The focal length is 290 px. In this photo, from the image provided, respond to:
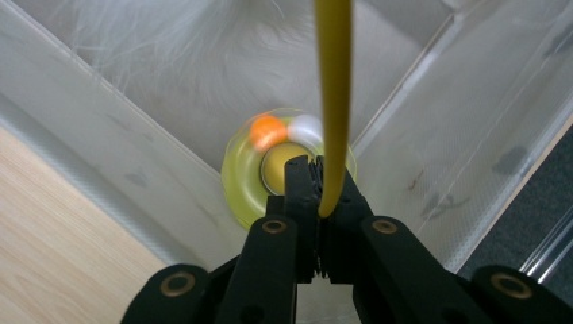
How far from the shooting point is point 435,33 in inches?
11.16

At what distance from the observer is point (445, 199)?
0.118 m

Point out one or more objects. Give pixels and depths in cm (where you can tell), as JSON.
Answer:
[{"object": "yellow round toy", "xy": [243, 176], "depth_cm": 17.1}, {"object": "thin yellow rod", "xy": [334, 81]}, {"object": "orange ball", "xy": [265, 132], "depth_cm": 17.0}, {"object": "white ball", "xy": [306, 127]}]

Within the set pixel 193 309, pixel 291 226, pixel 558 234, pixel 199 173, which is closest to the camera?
pixel 193 309

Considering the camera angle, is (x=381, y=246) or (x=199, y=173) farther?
(x=199, y=173)

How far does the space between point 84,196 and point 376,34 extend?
0.327m

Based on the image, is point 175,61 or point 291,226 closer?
point 291,226

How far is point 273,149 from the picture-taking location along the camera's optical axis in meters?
0.172

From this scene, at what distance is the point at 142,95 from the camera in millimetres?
282

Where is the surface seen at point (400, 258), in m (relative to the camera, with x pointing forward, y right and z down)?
(0.061, 0.024, 0.020)

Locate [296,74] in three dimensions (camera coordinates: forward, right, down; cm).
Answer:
(28.4, 1.1, -8.5)

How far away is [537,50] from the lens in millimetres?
127

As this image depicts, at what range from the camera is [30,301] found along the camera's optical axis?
28.7 centimetres

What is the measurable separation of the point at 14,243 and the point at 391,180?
0.355m

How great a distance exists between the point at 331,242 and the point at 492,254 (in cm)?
113.2

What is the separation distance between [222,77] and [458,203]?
236 mm

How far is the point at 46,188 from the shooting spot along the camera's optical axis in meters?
0.287

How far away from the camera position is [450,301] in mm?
49
